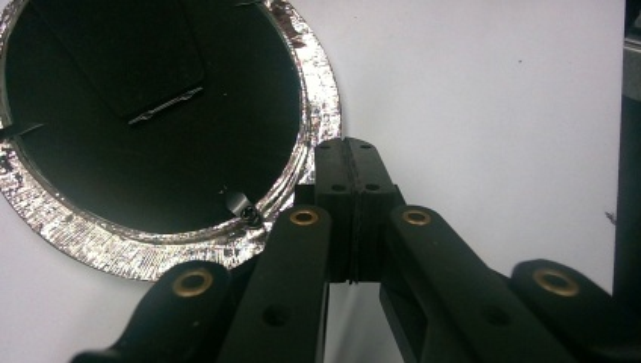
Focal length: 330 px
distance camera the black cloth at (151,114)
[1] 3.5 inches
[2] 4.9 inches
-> 2
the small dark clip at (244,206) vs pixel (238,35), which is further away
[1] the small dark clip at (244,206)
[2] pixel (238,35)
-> 2
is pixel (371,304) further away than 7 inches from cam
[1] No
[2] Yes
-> 1
